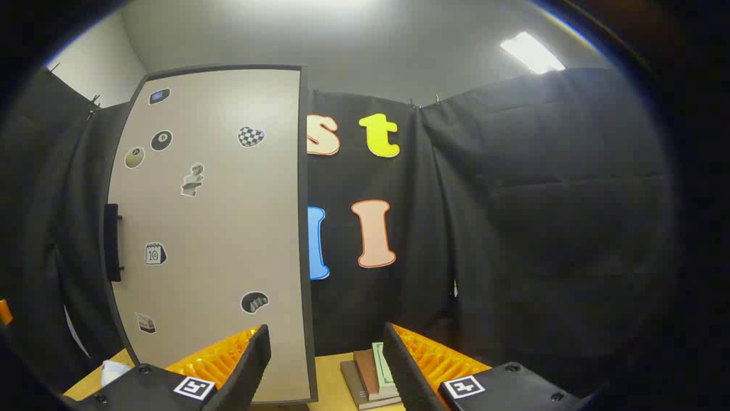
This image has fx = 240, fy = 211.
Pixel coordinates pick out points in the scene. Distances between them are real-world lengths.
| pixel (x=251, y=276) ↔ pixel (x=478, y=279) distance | 26.9 in |
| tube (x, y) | not in frame |
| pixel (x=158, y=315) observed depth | 9.0 in |
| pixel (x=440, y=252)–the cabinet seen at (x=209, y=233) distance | 29.7 in |
